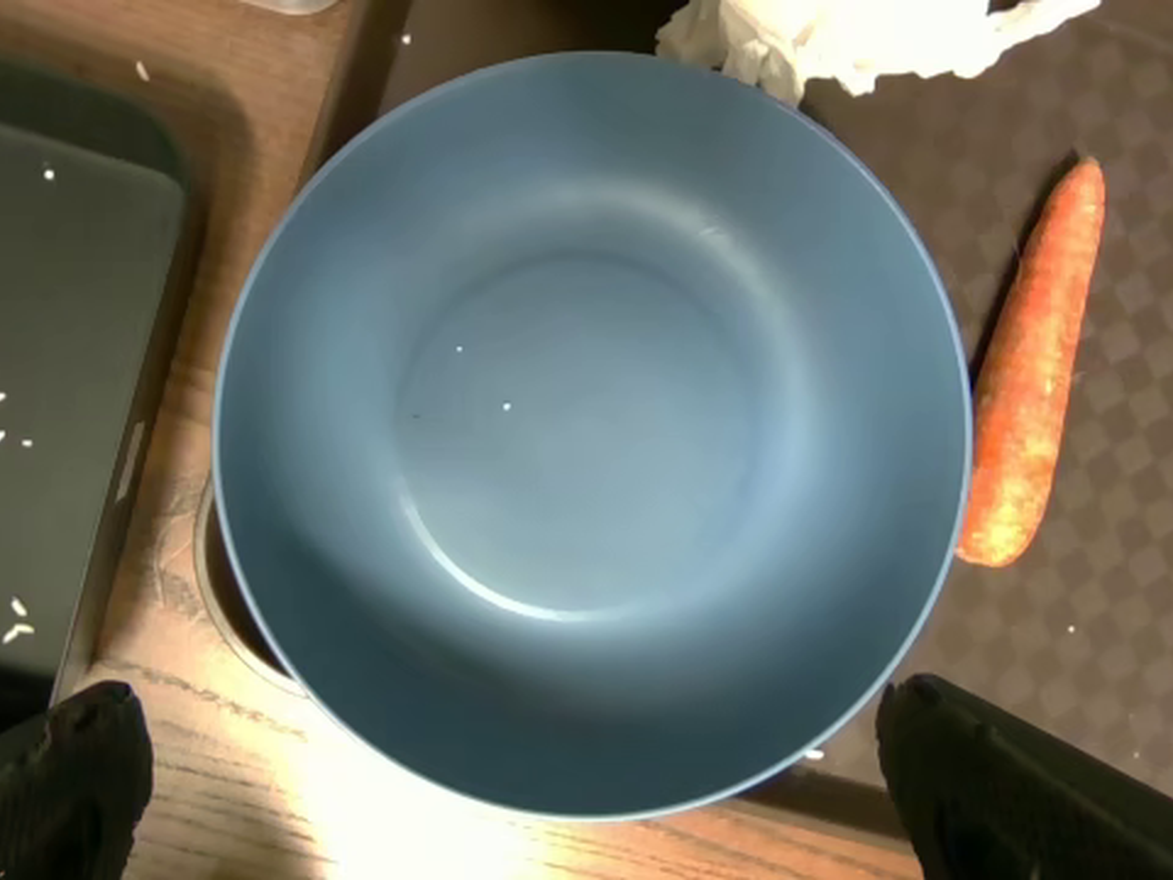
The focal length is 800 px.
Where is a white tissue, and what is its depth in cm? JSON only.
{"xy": [778, 45], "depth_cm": 23.4}
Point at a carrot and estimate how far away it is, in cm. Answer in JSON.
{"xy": [1027, 370], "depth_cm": 24.4}
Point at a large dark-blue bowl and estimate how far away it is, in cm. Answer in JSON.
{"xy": [592, 402], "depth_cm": 25.2}
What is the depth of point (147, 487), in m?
0.244
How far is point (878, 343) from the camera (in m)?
0.228
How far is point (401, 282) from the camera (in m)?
0.234
